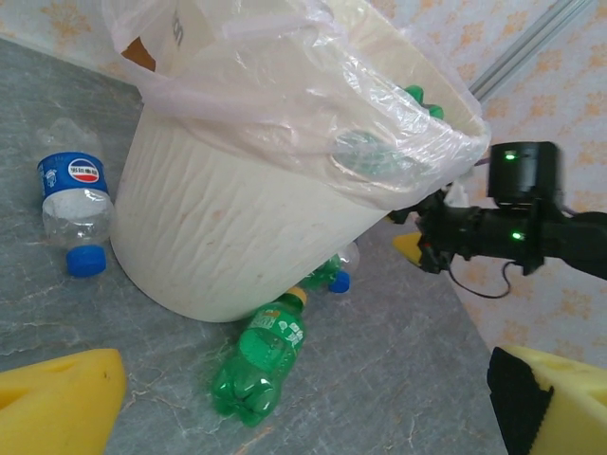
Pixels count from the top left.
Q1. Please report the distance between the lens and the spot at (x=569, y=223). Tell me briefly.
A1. The camera is separated from the spot at (x=569, y=223) by 347 millimetres.

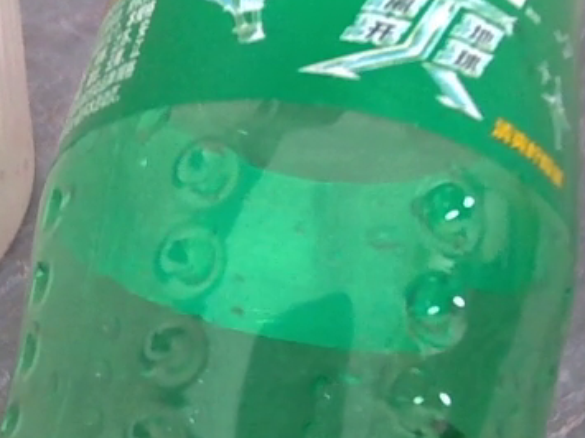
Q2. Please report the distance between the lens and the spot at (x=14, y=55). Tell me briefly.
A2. The camera is separated from the spot at (x=14, y=55) by 235 millimetres.

